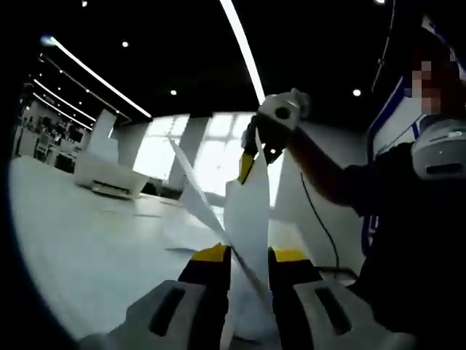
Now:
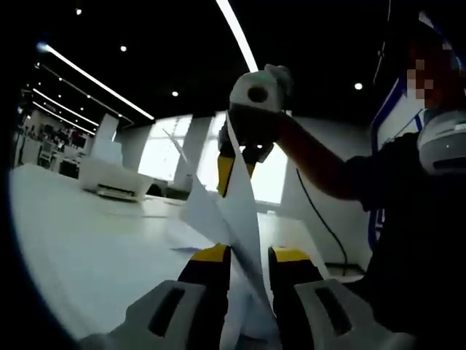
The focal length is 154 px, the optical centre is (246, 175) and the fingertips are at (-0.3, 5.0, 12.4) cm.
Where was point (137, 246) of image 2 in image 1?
[130, 245]
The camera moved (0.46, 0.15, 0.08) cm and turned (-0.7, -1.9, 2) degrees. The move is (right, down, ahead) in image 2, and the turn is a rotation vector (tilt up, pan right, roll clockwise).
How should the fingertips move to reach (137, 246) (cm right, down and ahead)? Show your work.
In image 1: (130, 245)
Lens distortion: too large to triangulate
Depth ≈ 21.7 cm
Right of the camera ≈ -21.1 cm
Down from the camera ≈ 13.7 cm
Offset = (right, down, depth) − fingertips = (-21.1, 13.7, 21.7) − (-0.3, 5.0, 12.4) = (-20.8, 8.7, 9.3) cm
If I closed now, would that point be between the fingertips? no
